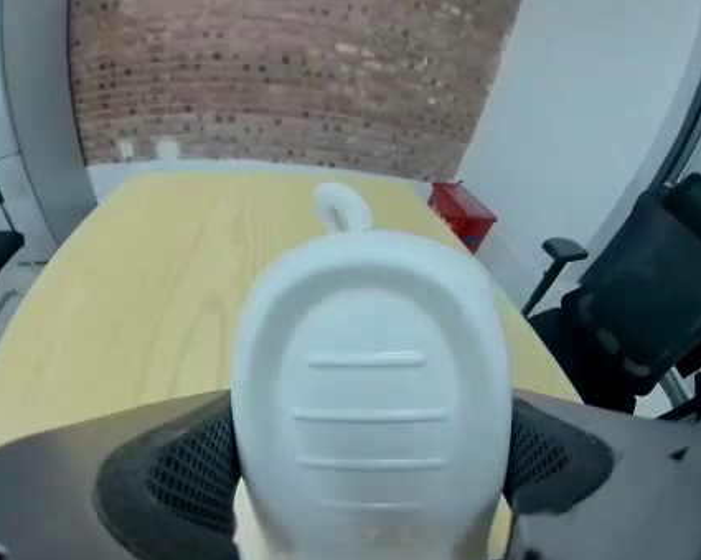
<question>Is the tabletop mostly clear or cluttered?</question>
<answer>Mostly clear</answer>
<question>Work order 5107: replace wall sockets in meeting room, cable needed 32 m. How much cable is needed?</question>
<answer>32 m</answer>
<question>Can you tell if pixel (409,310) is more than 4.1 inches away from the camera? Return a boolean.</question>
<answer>False</answer>
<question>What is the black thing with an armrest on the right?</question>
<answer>It is an office chair.</answer>
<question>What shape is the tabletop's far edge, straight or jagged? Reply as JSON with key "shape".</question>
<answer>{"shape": "straight"}</answer>
